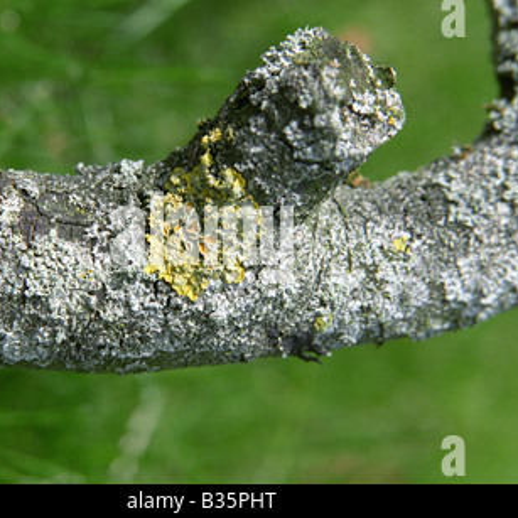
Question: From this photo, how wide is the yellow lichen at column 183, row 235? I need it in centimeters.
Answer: 3.3 cm wide.

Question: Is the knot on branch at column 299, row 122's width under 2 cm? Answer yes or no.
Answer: no

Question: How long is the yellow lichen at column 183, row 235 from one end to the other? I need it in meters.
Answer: 0.054 m.

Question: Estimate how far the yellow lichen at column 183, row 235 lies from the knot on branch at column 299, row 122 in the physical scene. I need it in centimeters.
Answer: It's about 5.2 cm.

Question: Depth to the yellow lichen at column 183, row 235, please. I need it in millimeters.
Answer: Close to 300 mm.

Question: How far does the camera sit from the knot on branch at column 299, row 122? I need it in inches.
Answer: 11.0 in.

